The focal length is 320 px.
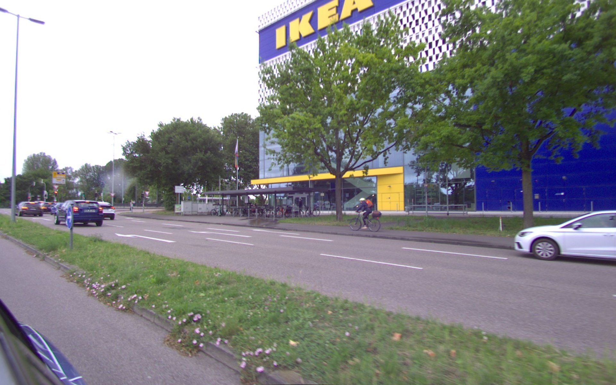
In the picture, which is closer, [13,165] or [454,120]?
[454,120]

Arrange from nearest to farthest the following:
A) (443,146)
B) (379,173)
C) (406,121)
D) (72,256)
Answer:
(72,256)
(443,146)
(406,121)
(379,173)

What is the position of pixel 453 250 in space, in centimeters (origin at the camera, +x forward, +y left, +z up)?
(1077, -507, -192)

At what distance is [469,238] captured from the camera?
1427cm

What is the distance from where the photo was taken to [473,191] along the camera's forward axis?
32219 mm

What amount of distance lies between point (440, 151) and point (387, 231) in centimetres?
494

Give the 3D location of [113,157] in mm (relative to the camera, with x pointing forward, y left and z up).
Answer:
(59585, 35364, 6140)

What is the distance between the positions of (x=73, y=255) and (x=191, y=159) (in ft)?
110

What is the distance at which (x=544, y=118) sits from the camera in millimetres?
13021

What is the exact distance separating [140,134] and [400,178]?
29.4 meters

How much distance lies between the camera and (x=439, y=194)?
34.2 metres

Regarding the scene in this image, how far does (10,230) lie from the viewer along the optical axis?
15587 mm

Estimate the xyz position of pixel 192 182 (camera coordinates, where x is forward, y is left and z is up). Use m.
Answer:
(36.38, 12.53, 0.96)

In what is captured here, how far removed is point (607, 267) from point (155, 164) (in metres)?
36.5

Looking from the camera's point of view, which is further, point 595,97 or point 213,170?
point 213,170

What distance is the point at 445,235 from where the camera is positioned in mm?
15811

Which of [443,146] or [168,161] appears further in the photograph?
[168,161]

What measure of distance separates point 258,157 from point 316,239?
58.0 metres

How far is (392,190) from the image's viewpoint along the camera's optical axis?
38.2 metres

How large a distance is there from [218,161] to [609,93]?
3362cm

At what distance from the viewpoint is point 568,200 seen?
27.4 metres

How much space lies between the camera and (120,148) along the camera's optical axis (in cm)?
3918

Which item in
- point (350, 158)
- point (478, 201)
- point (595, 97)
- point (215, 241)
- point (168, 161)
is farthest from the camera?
point (168, 161)
